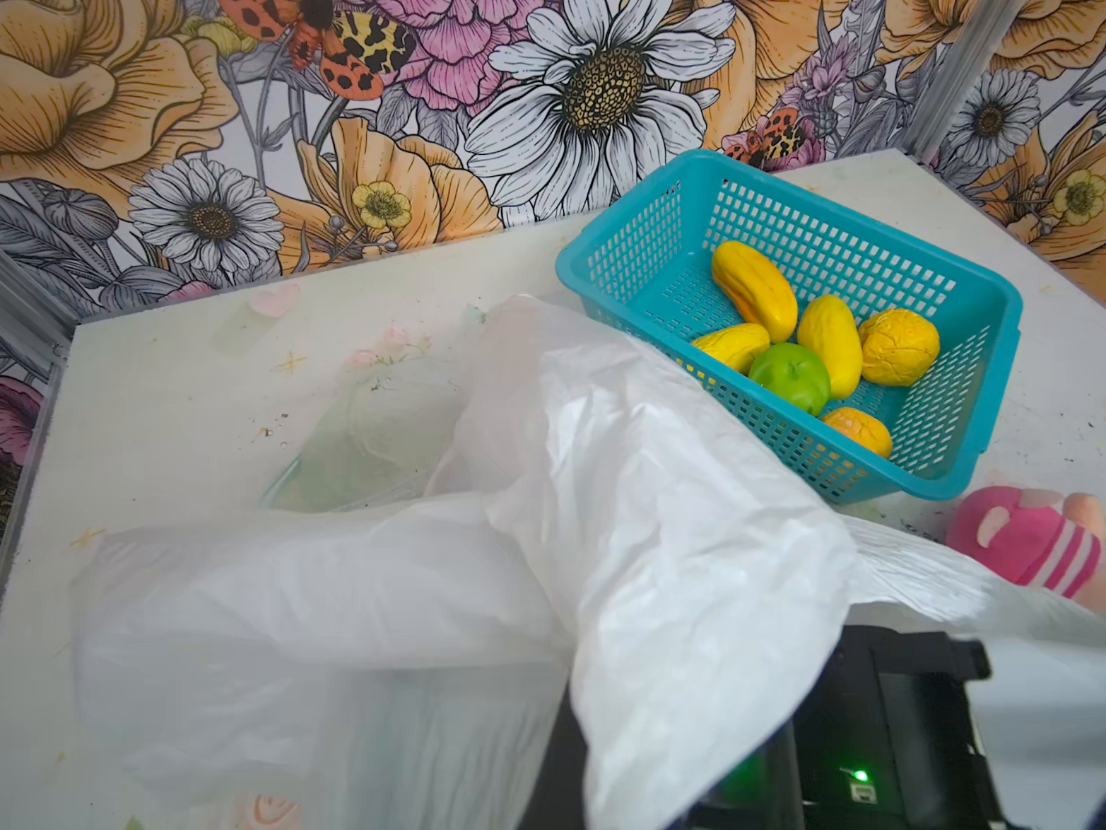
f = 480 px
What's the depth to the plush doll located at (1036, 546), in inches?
13.5 in.
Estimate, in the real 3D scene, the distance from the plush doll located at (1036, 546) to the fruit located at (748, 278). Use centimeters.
31.9 cm.
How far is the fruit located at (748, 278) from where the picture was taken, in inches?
20.0 in.
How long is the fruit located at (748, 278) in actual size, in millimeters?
124 mm.
